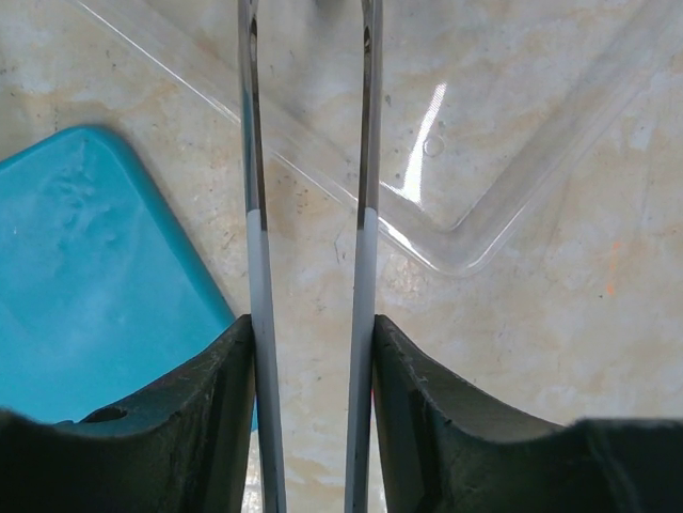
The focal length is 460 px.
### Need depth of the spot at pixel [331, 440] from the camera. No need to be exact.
28 centimetres

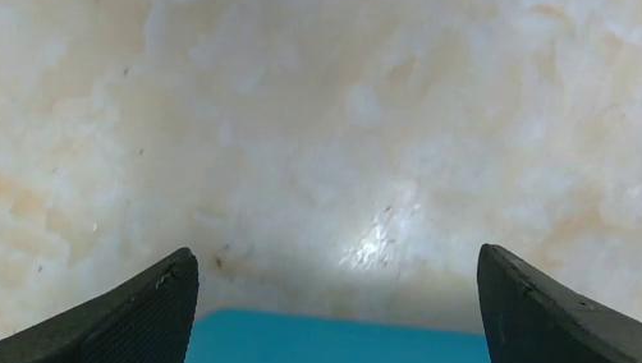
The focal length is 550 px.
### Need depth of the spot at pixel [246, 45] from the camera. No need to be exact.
20 centimetres

